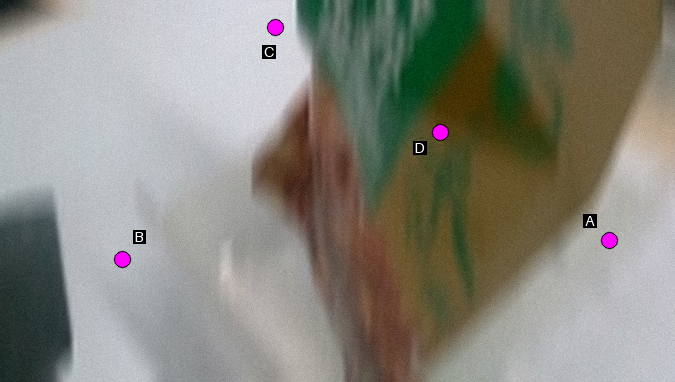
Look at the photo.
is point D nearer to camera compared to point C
Yes
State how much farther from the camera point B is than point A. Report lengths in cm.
7.9 cm
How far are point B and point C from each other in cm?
19.6 cm
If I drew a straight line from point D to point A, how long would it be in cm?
11.5 cm
